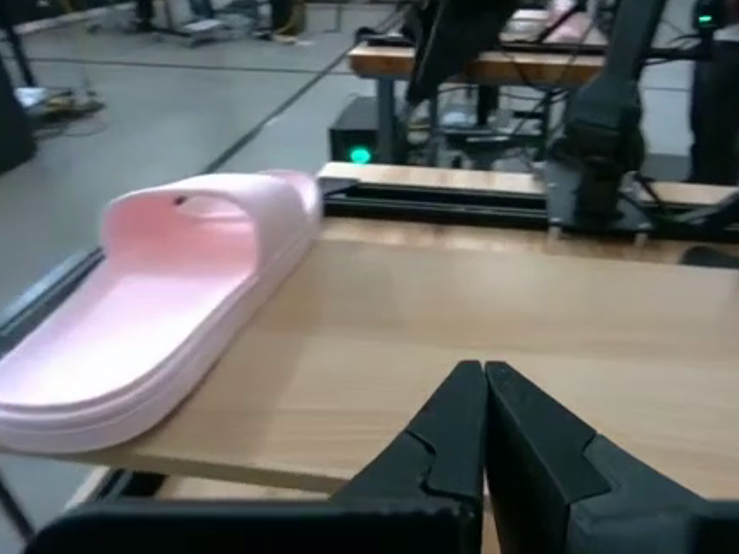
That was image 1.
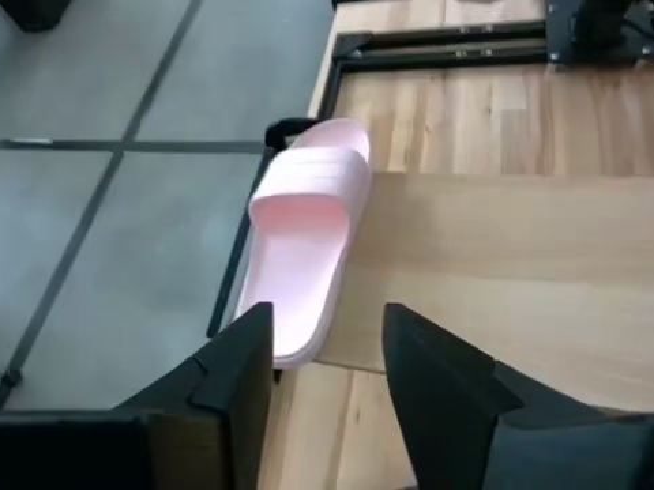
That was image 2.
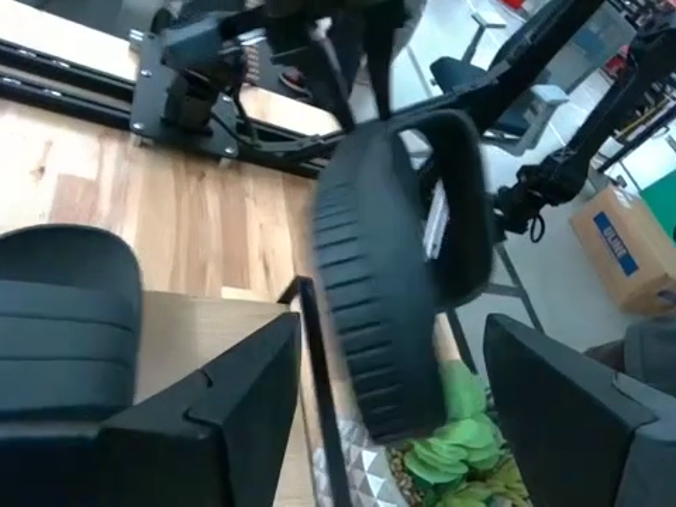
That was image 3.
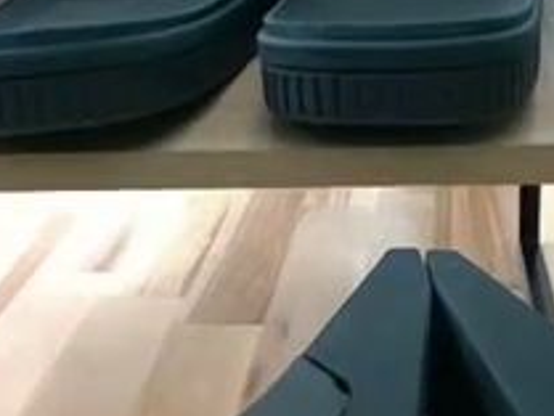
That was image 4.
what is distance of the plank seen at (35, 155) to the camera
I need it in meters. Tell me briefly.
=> Roughly 0.24 metres from the viewpoint.
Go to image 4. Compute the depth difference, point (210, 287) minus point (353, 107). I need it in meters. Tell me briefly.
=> 0.24 metres farther.
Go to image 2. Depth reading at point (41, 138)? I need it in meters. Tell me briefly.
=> 2.34 metres.
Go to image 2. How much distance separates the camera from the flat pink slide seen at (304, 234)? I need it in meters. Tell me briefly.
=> About 0.40 metres from the camera.
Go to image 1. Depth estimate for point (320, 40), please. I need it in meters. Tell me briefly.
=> Depth: 5.84 metres.
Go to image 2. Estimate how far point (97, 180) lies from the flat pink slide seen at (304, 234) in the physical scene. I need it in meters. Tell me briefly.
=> approx 2.03 metres
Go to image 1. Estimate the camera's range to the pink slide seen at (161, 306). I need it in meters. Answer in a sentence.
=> It's about 0.30 metres away.
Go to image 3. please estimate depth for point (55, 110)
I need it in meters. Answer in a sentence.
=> Its depth is about 0.52 metres.
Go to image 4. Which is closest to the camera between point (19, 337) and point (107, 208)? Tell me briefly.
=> Point (19, 337), by the look of it.
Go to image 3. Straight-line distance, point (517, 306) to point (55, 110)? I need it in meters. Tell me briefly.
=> About 2.24 metres, straight-line.
